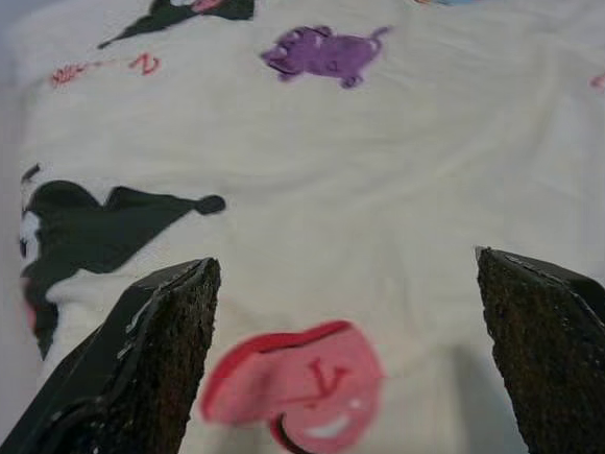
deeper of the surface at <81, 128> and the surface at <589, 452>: surface at <81, 128>
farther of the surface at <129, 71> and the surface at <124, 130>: surface at <129, 71>
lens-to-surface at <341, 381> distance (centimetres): 16
